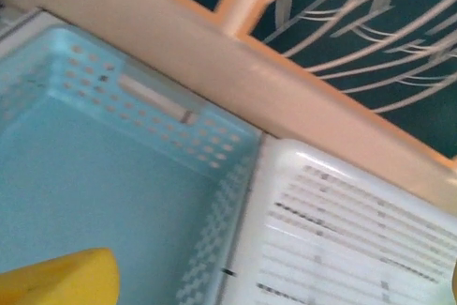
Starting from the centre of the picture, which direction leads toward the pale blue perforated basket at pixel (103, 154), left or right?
Left.

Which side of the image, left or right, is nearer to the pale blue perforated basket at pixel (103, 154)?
Left.

